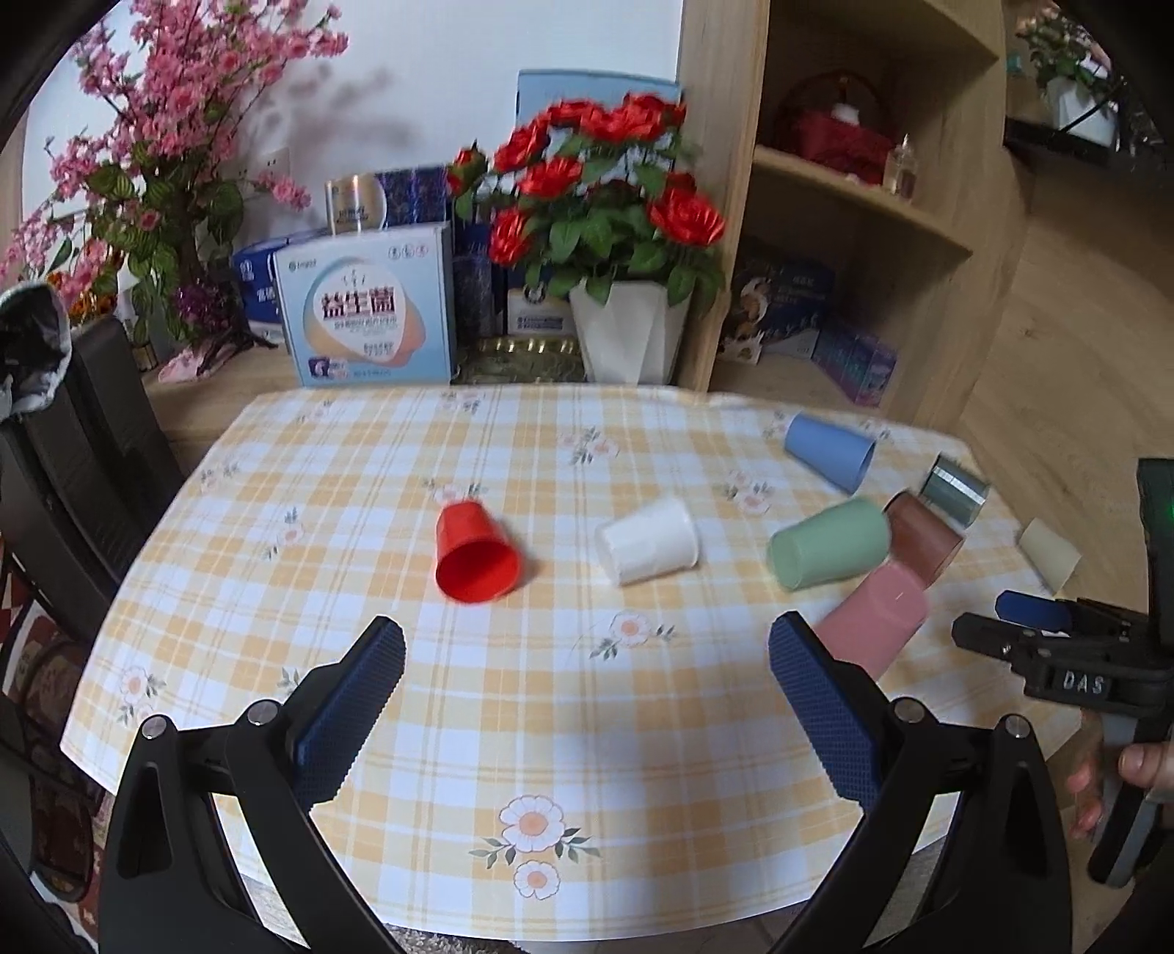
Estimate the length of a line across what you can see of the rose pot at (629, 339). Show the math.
Physical size: about 13.7 cm
Edge pixels: (577, 332), (681, 332)
Apparent size = 681 - 577 = 104 px
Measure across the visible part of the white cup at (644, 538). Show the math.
Physical size: about 5.4 cm
Edge pixels: (637, 510), (655, 576)
Apparent size = sqrt((655 - 637)^2 + (576 - 510)^2) = 68 px
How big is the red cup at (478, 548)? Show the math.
Physical size: about 7.9 cm
Edge pixels: (478, 503), (478, 602)
Apparent size = 602 - 503 = 99 px
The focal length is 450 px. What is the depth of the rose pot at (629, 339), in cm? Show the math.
Distance = focal length * physical size / apparent size = 450 * 13.7 / 104 = 59.3 cm
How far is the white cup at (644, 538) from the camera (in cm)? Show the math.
Distance = focal length * physical size / apparent size = 450 * 5.4 / 68 = 35.7 cm
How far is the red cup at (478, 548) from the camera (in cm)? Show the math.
Distance = focal length * physical size / apparent size = 450 * 7.9 / 99 = 35.9 cm
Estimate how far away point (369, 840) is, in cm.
19.1
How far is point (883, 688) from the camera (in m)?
0.29
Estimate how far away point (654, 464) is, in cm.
49.1
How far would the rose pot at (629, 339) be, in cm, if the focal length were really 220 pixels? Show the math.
Distance = focal length * physical size / apparent size = 220 * 13.7 / 104 = 29.0 cm
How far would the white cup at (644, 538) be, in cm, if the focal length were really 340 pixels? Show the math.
Distance = focal length * physical size / apparent size = 340 * 5.4 / 68 = 27.0 cm
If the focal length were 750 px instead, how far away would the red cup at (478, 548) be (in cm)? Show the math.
Distance = focal length * physical size / apparent size = 750 * 7.9 / 99 = 59.8 cm
